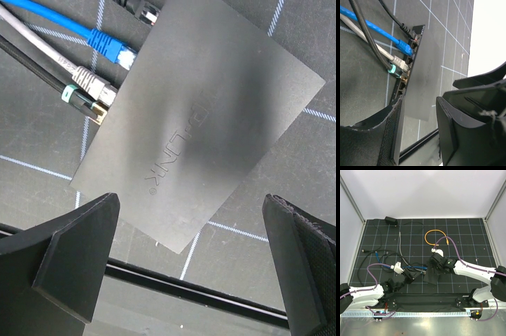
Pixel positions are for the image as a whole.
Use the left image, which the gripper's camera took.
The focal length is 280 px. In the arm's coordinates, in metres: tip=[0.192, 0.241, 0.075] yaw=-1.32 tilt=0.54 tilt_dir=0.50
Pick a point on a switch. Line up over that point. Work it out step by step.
Switch: at (201, 126)
Spot straight below the gripper: (199, 175)
Gap right in the image ≈ 0.001 m
Gap up in the image ≈ 0.034 m
Image right, in the arm's axes = (cos(yaw), sin(yaw)) = (cos(-1.32), sin(-1.32)) = (0.248, -0.969)
Image up, in the arm's axes = (-sin(yaw), cos(yaw)) = (0.969, 0.248)
Move = gap right * image right + gap up * image up = 0.001 * (0.248, -0.969) + 0.034 * (0.969, 0.248) = (0.033, 0.007) m
Target = tip + move = (0.192, 0.241) + (0.033, 0.007) = (0.225, 0.248) m
Length of the move = sqrt(0.033^2 + 0.007^2) = 0.034 m
Lined up already (within 0.02 m)? 0.034 >= 0.02, so no
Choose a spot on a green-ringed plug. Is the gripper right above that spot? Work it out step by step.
Green-ringed plug: at (81, 102)
Spot straight below the gripper: (199, 175)
Gap right in the image ≈ -0.081 m
Gap up in the image ≈ 0.047 m
Image right, in the arm's axes = (cos(yaw), sin(yaw)) = (cos(-1.32), sin(-1.32)) = (0.248, -0.969)
Image up, in the arm's axes = (-sin(yaw), cos(yaw)) = (0.969, 0.248)
Move = gap right * image right + gap up * image up = -0.081 * (0.248, -0.969) + 0.047 * (0.969, 0.248) = (0.025, 0.090) m
Target = tip + move = (0.192, 0.241) + (0.025, 0.090) = (0.217, 0.331) m
Length of the move = sqrt(0.025^2 + 0.090^2) = 0.093 m
Lined up (within 0.02 m)? 0.093 >= 0.02, so no
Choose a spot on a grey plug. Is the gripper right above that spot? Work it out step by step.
Grey plug: at (92, 87)
Spot straight below the gripper: (199, 175)
Gap right in the image ≈ -0.072 m
Gap up in the image ≈ 0.056 m
Image right, in the arm's axes = (cos(yaw), sin(yaw)) = (cos(-1.32), sin(-1.32)) = (0.248, -0.969)
Image up, in the arm's axes = (-sin(yaw), cos(yaw)) = (0.969, 0.248)
Move = gap right * image right + gap up * image up = -0.072 * (0.248, -0.969) + 0.056 * (0.969, 0.248) = (0.036, 0.084) m
Target = tip + move = (0.192, 0.241) + (0.036, 0.084) = (0.228, 0.325) m
Length of the move = sqrt(0.036^2 + 0.084^2) = 0.091 m
Lined up (within 0.02 m)? 0.091 >= 0.02, so no
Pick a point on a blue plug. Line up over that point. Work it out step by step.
Blue plug: at (110, 45)
Spot straight below the gripper: (199, 175)
Gap right in the image ≈ -0.057 m
Gap up in the image ≈ 0.082 m
Image right, in the arm's axes = (cos(yaw), sin(yaw)) = (cos(-1.32), sin(-1.32)) = (0.248, -0.969)
Image up, in the arm's axes = (-sin(yaw), cos(yaw)) = (0.969, 0.248)
Move = gap right * image right + gap up * image up = -0.057 * (0.248, -0.969) + 0.082 * (0.969, 0.248) = (0.065, 0.076) m
Target = tip + move = (0.192, 0.241) + (0.065, 0.076) = (0.257, 0.317) m
Length of the move = sqrt(0.065^2 + 0.076^2) = 0.100 m
Lined up already (within 0.02 m)? 0.100 >= 0.02, so no
